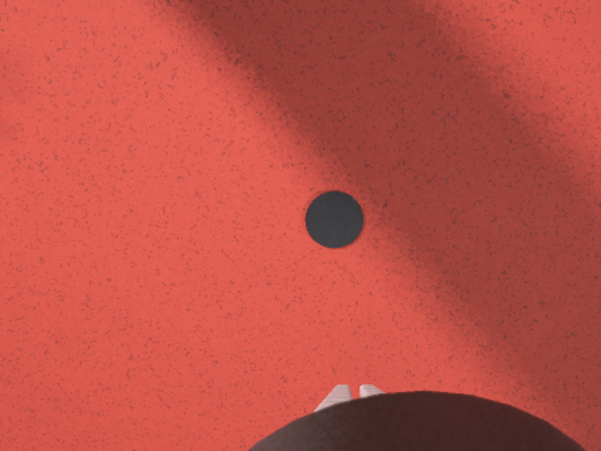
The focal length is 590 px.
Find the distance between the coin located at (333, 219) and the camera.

Looks like 23.9 cm.

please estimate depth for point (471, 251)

Around 24.4 cm.

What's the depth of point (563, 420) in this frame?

The camera is 26.4 cm from point (563, 420).

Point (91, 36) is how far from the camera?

Roughly 22.3 cm from the viewpoint.

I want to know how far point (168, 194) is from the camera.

I'd say 23.8 cm.

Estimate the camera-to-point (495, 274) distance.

Maybe 24.7 cm.

